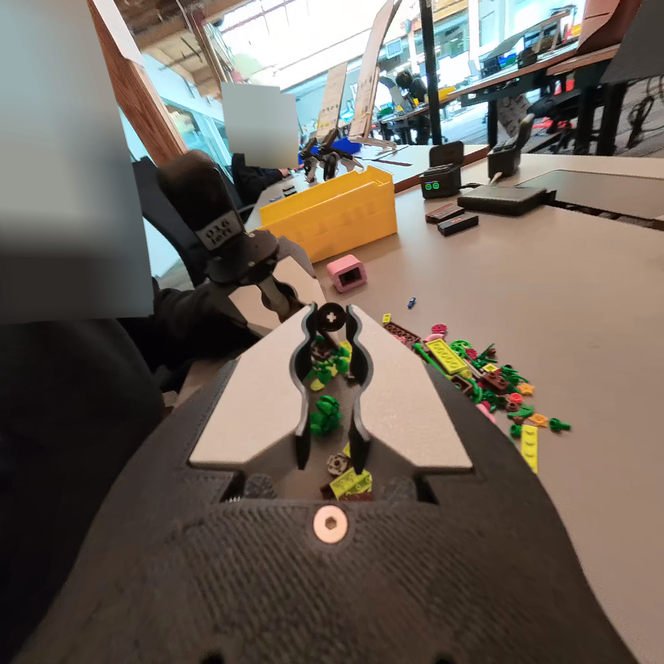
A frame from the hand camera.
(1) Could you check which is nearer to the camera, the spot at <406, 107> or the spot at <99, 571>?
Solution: The spot at <99, 571> is nearer the lens.
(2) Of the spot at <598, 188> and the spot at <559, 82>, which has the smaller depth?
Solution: The spot at <598, 188> is closer.
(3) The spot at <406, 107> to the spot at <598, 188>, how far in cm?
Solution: Around 453.9 centimetres, point to point.
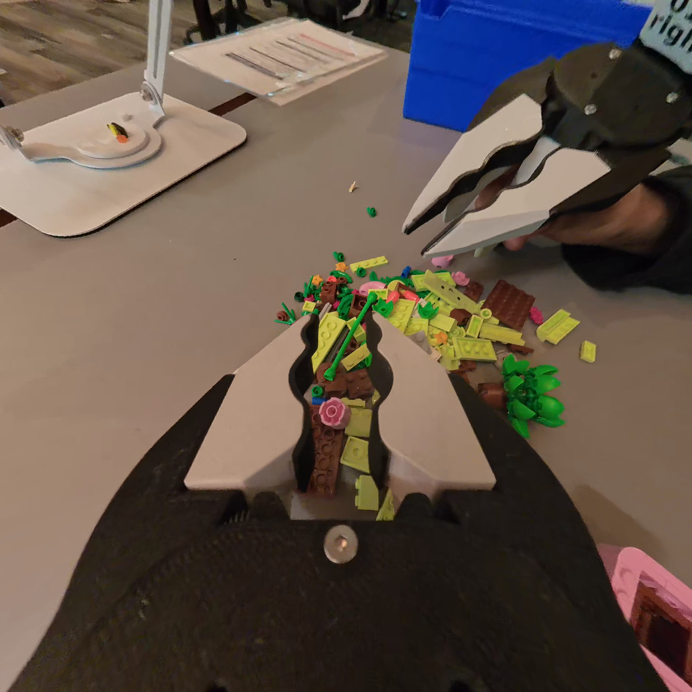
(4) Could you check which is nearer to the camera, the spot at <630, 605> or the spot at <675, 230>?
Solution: The spot at <630, 605> is nearer the lens.
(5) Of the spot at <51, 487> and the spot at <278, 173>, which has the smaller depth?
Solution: The spot at <51, 487> is closer.
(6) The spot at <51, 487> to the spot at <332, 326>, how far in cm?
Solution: Around 17.1 centimetres, point to point.
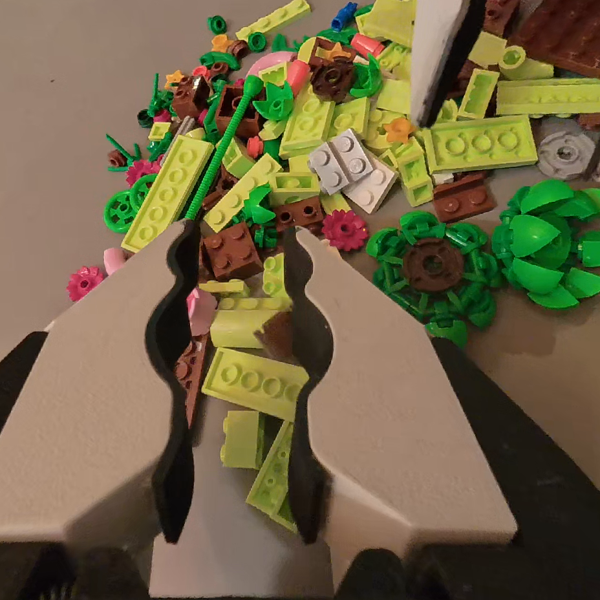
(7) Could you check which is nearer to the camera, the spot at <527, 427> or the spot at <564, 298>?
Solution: The spot at <527, 427> is nearer the lens.
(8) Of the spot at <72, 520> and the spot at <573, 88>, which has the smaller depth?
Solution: The spot at <72, 520> is closer.
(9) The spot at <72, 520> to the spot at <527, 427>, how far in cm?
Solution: Around 6.5 centimetres, point to point.
